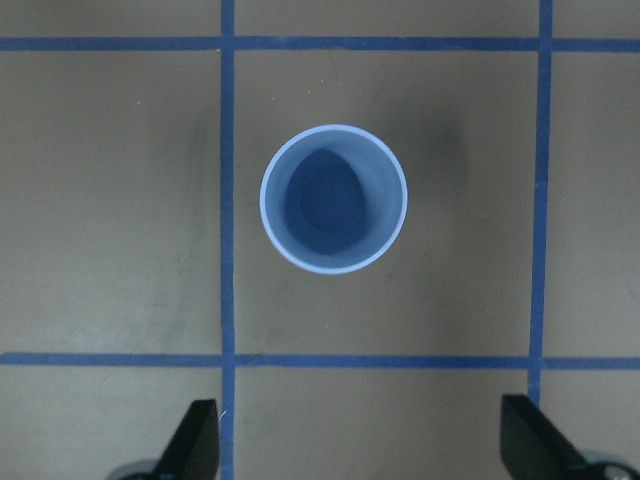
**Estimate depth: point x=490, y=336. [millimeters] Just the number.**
355

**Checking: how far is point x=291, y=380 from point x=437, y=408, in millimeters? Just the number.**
115

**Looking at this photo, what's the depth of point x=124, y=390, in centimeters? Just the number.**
35.9

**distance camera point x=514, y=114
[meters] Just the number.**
0.344

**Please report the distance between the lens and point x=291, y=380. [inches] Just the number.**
14.1

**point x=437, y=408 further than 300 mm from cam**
Yes

